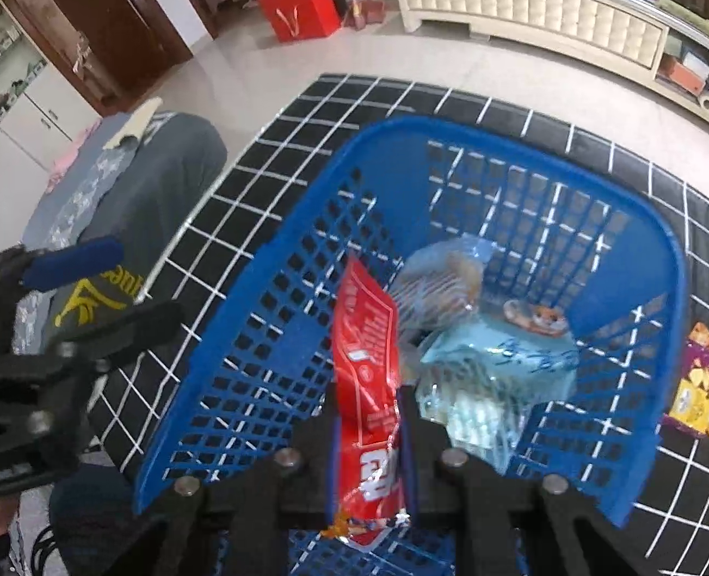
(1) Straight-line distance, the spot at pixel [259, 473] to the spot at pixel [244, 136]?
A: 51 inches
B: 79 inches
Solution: A: 51 inches
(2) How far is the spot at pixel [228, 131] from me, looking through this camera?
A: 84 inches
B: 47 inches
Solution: B: 47 inches
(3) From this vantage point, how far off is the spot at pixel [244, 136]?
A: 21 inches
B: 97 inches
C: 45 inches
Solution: C: 45 inches
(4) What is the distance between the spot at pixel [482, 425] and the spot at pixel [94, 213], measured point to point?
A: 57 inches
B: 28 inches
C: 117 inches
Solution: B: 28 inches
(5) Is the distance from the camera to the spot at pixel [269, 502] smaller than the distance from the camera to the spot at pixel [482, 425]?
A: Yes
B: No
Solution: A: Yes
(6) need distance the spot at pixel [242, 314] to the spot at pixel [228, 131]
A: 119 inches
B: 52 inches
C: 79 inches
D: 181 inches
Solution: B: 52 inches
